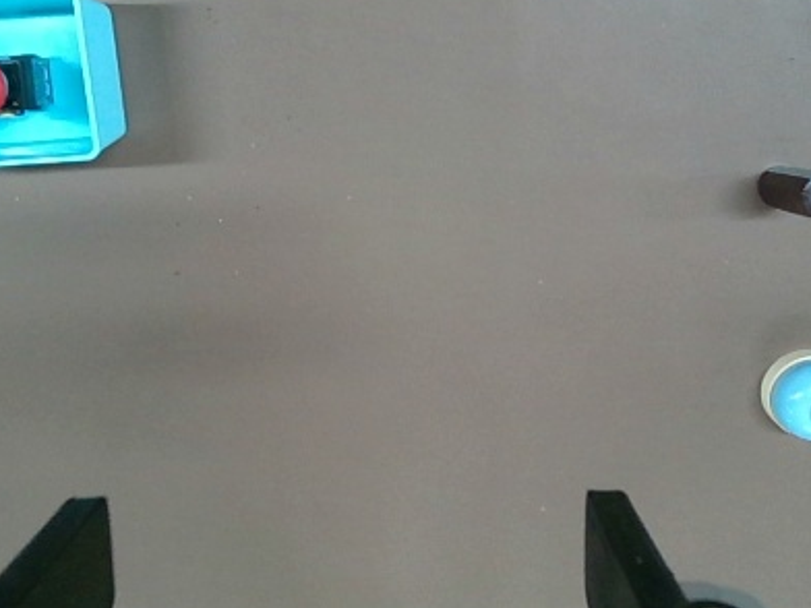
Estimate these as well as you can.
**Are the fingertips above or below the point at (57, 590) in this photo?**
Above

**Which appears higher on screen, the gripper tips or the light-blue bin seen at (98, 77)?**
The light-blue bin seen at (98, 77)

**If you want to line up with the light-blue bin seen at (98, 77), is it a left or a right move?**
Left

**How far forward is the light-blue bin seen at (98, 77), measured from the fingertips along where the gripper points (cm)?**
36.0cm

